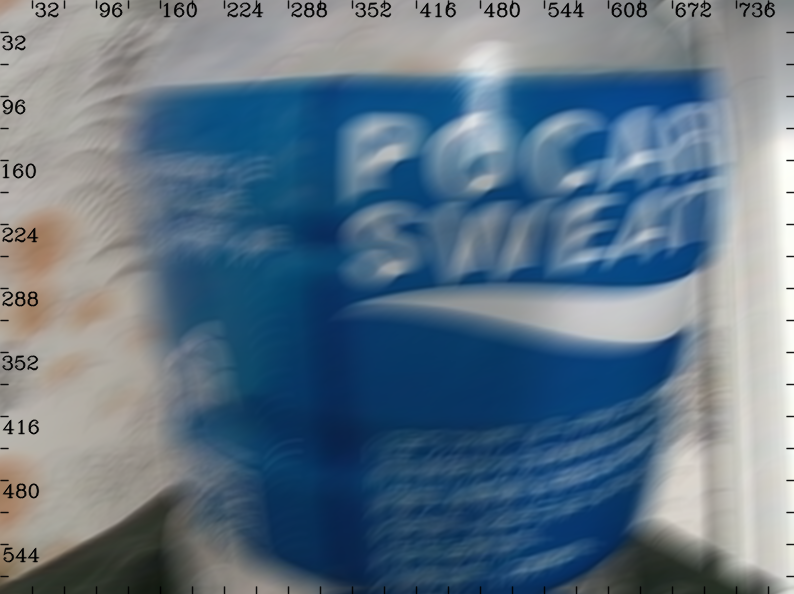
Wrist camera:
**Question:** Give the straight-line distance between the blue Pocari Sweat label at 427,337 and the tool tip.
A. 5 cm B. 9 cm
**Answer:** B

